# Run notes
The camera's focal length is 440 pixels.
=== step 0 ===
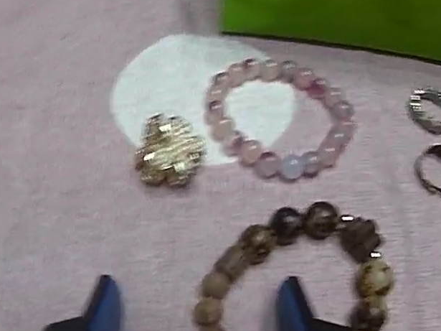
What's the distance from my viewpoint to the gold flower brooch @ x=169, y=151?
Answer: Around 5.6 inches
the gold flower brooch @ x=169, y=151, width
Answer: Around 0.9 inches
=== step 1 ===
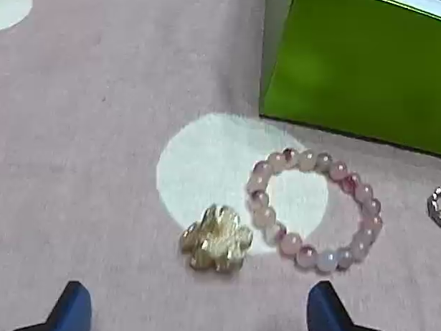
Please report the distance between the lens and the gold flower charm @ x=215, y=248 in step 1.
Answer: Around 5.8 inches
